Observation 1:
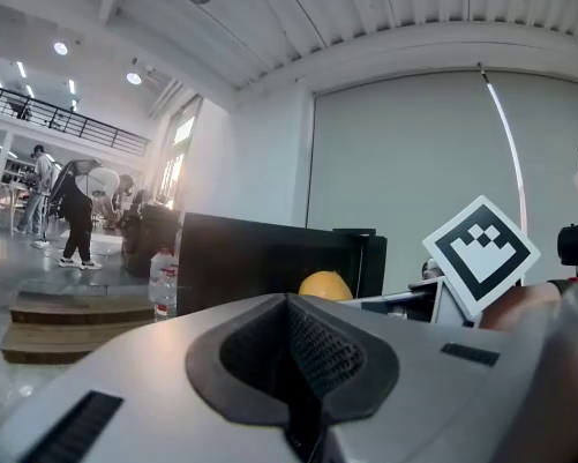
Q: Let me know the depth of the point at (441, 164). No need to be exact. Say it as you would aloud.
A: One hundred ten centimetres.
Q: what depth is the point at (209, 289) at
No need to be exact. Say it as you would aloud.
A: Twenty-six centimetres.
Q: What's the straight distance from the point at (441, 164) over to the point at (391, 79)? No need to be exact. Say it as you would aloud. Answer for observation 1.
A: One hundred nine centimetres.
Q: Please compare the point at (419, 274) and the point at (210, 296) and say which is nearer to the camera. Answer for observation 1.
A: The point at (210, 296).
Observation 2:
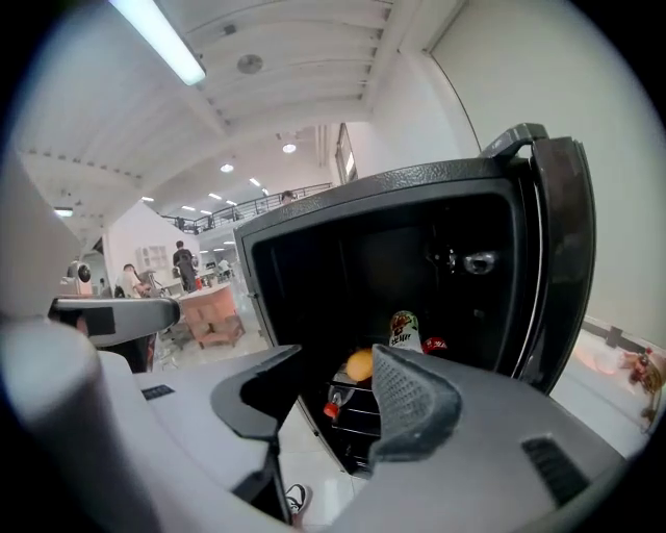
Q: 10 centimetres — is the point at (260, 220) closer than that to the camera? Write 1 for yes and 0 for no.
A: 0
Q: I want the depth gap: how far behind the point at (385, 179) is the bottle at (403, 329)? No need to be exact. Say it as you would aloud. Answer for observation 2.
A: Twenty-four centimetres.
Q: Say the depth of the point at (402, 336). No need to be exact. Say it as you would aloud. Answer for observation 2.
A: Thirty-five centimetres.
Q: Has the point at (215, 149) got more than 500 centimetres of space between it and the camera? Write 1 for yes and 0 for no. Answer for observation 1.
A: 0
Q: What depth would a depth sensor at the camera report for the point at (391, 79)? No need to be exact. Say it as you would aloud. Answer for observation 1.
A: One hundred twenty-nine centimetres.
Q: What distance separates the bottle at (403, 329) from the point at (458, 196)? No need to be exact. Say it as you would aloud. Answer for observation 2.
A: Thirty-five centimetres.
